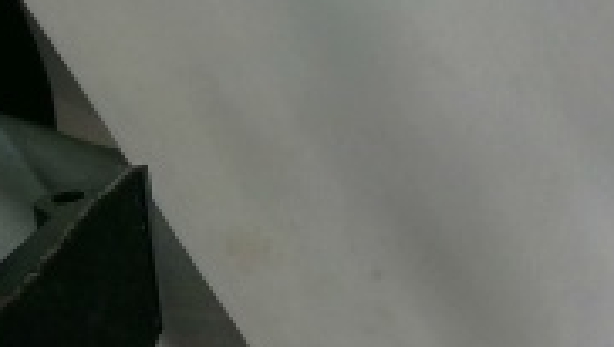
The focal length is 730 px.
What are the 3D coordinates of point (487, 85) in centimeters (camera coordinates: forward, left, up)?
(13.1, -3.3, 1.6)

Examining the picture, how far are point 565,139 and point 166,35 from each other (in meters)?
0.077

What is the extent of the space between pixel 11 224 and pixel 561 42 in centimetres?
22.0

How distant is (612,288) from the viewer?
0.446ft

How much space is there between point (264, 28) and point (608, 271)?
0.080m

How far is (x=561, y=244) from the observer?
0.445ft

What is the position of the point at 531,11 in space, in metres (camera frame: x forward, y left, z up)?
(0.126, -0.040, 0.029)

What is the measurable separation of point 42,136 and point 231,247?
16.7 centimetres

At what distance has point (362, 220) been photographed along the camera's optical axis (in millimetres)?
143

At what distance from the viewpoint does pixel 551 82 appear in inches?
5.05

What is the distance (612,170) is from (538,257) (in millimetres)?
22

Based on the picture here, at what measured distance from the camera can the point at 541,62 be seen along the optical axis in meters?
0.128

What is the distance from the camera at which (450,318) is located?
0.475 feet

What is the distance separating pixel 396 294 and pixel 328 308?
0.047 feet

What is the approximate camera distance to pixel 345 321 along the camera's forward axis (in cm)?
15.0

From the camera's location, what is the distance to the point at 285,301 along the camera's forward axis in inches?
5.96

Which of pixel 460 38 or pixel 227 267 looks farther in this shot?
pixel 227 267

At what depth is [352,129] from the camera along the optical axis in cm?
13.8

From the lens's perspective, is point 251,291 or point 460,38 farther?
point 251,291

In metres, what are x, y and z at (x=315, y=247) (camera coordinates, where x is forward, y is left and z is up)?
(0.147, -0.002, -0.015)
